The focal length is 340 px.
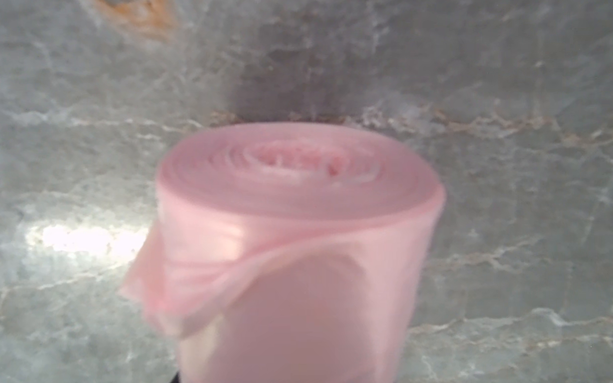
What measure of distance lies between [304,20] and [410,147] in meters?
0.037

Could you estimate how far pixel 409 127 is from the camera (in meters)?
0.082

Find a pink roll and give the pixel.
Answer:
(292, 289)

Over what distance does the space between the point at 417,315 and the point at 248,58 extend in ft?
0.270

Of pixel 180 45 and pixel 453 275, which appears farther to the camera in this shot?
pixel 453 275

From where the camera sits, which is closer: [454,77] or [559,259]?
[454,77]

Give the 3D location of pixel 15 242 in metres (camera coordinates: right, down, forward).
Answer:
(-0.080, 0.013, 0.085)

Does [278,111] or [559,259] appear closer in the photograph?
[278,111]

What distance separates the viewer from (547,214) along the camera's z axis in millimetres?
93

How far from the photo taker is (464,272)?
99 mm

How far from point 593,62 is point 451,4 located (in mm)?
35

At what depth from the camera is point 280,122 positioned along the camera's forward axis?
0.258 ft

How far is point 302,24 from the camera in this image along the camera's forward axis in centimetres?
7.1

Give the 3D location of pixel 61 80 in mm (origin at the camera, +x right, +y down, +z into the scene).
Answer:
(-56, -23, 71)

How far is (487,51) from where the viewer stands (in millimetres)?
77

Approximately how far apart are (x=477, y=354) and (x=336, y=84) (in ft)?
0.299

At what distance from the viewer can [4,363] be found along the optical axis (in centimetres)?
10.0

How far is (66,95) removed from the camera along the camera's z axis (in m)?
0.072
